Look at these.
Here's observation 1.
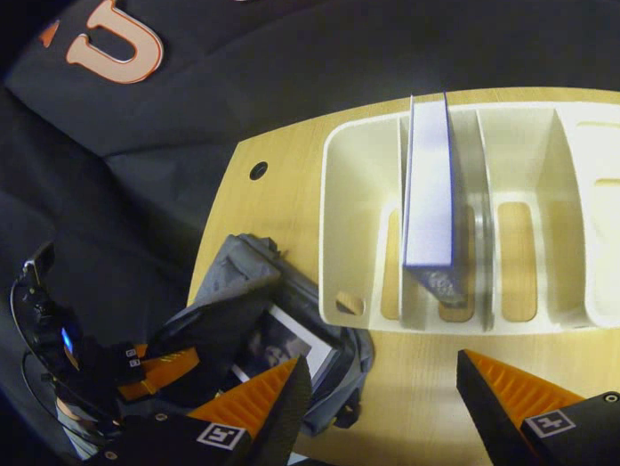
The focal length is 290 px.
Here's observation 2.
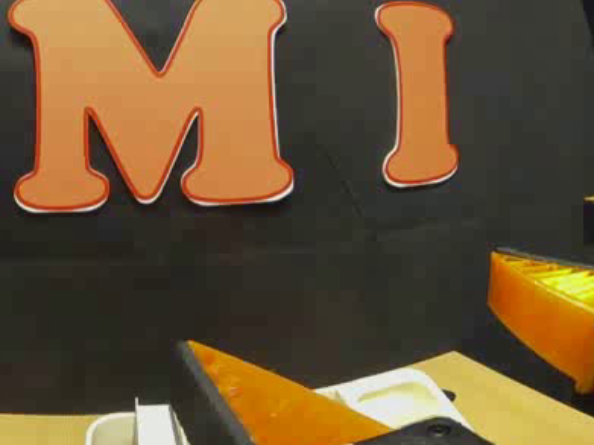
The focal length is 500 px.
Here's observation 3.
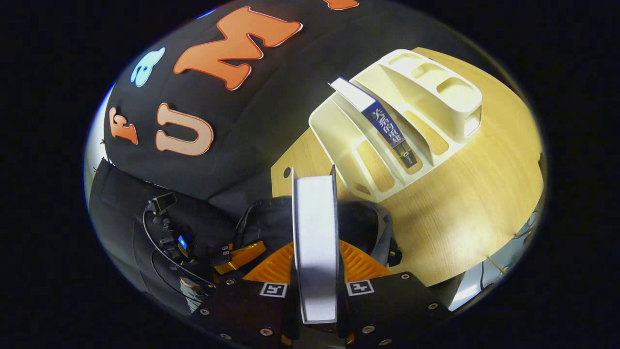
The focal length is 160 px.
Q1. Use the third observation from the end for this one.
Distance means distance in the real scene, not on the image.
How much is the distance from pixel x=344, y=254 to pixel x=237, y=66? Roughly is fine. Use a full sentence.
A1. Pixel x=237, y=66 lies at a distance from pixel x=344, y=254 of about 46 cm.

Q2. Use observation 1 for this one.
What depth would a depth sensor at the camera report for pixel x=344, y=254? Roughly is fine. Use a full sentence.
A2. In camera coordinates, pixel x=344, y=254 has a depth of 34 cm.

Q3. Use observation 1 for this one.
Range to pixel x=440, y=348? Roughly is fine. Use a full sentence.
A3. The distance between the camera and pixel x=440, y=348 comes out to 30 cm.

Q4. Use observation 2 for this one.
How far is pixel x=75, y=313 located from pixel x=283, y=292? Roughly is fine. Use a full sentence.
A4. Pixel x=283, y=292 lies at a distance from pixel x=75, y=313 of about 30 cm.

